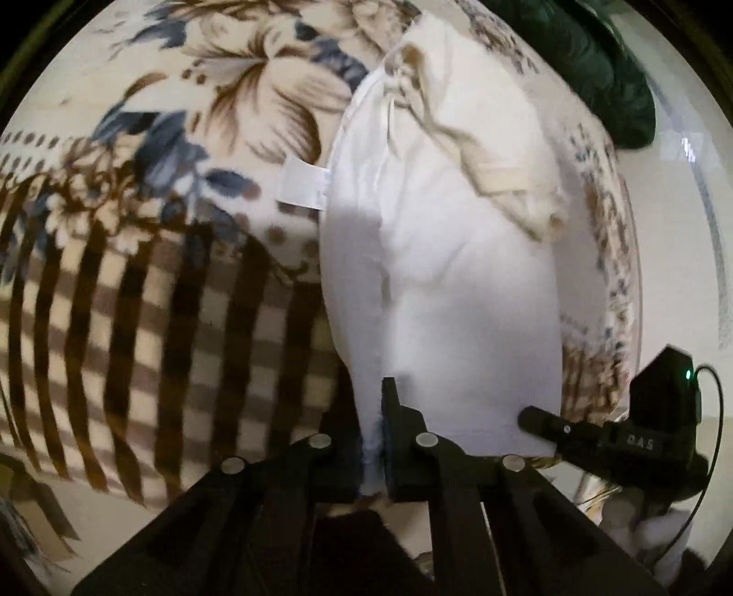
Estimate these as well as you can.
- Compare the depth of the floral-and-checked blanket @ column 138, row 284 and the white garment @ column 458, row 298. Which is farther?
= white garment
- Let me know how far beyond pixel column 374, row 317 pixel column 593, row 297 sits along the viewing direction. In centimetres, please. Digits only.
= 14.7
- Give the 3D distance separating the floral-and-checked blanket @ column 138, row 284 and the white garment @ column 458, row 298. In centimetres, please. Digits only.
= 19.0
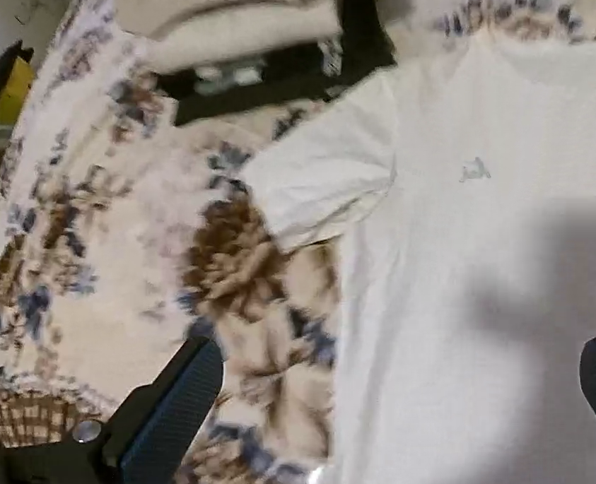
- Compare the depth of the bed @ column 114, row 268 and the shirt @ column 552, row 268. Which is farther?
= bed
- Give the 3D distance separating pixel column 445, row 79 and the bed @ column 114, row 268. In centimetres, please. Digits only.
= 54.4
